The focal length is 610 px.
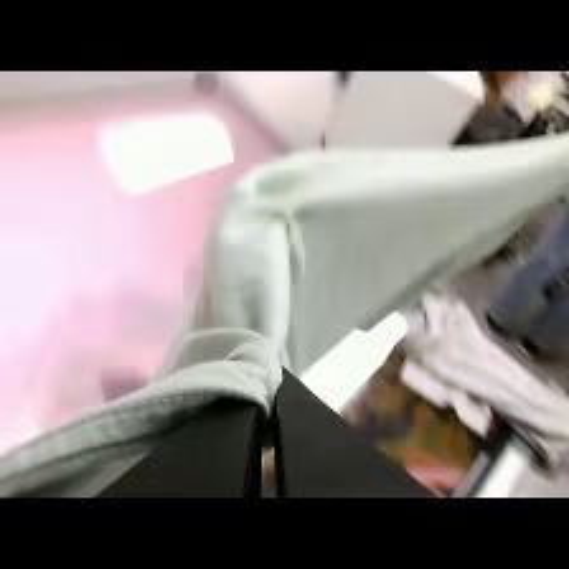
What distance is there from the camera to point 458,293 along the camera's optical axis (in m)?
1.271

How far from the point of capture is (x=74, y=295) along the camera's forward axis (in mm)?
878

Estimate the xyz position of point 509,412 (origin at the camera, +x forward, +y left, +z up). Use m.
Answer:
(1.051, -0.421, -0.204)

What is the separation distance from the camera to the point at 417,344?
42.92 inches

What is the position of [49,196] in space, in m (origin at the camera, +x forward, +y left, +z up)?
(0.985, 0.348, 0.158)

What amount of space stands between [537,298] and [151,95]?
0.897m

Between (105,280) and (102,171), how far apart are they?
0.255 m

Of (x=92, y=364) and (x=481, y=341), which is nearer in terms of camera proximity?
(x=92, y=364)

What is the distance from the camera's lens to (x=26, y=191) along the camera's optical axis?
3.195ft

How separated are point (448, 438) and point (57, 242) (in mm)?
692

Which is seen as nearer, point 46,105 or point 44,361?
point 44,361

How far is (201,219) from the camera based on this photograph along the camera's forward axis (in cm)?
109.7

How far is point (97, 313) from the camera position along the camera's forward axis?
875 millimetres

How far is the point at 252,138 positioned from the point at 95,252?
54.9 centimetres

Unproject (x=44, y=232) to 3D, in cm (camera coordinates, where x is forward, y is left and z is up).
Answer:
(93.3, 33.8, 9.5)

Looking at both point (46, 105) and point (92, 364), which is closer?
point (92, 364)

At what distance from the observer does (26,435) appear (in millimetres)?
720

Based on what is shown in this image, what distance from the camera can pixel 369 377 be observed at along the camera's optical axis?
1.013 meters

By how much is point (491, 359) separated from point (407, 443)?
28.4 cm

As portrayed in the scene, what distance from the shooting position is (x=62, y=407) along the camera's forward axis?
2.503 ft

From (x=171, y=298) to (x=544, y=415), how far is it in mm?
669
